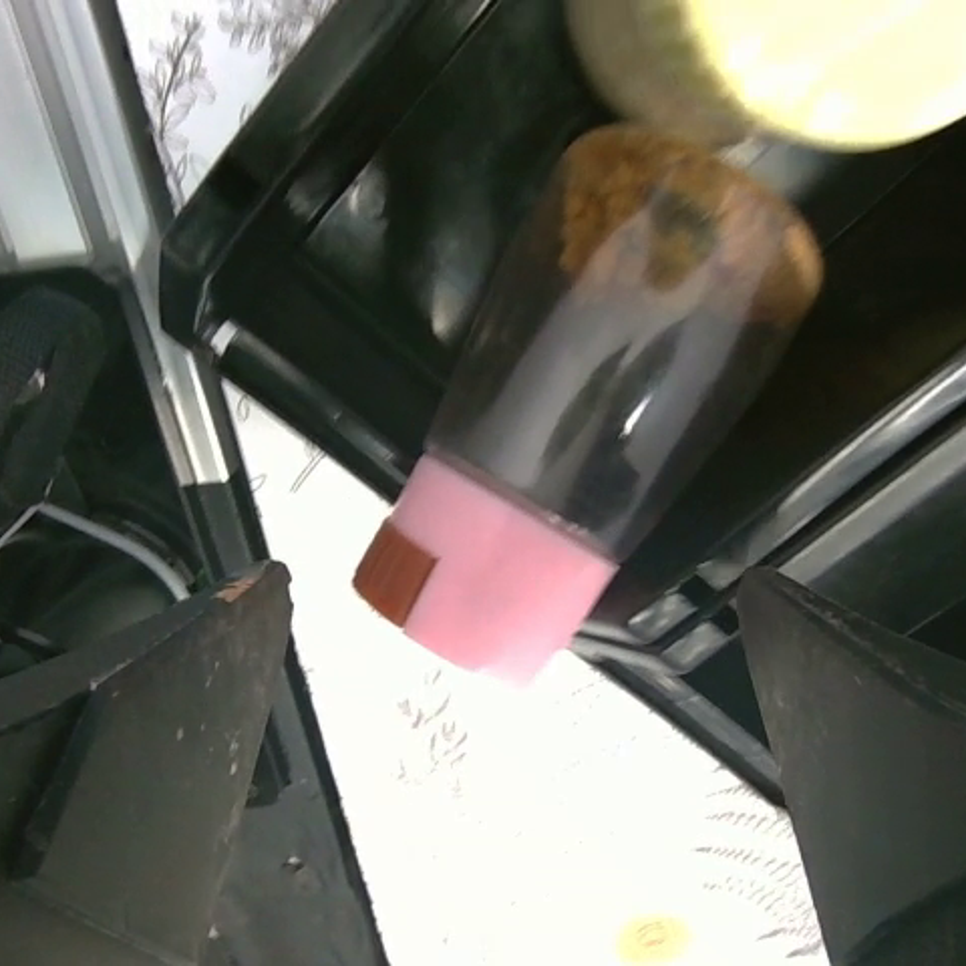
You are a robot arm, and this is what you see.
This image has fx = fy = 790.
- If you walked around to the far side and faced the camera, would the yellow lid at (x=828, y=61) be on your right or left relative to the pink-lidded shaker at (x=586, y=453)?
- left
- Once the picture is rotated 180 degrees, which would have the smaller top-origin y pixel value, the pink-lidded shaker at (x=586, y=453) or the yellow lid at (x=828, y=61)?
- the pink-lidded shaker
- To pass between the yellow lid at (x=828, y=61) and the pink-lidded shaker at (x=586, y=453) without going around either, which side of the yellow lid at (x=828, y=61) should the fingers skim past, right or left?
- left
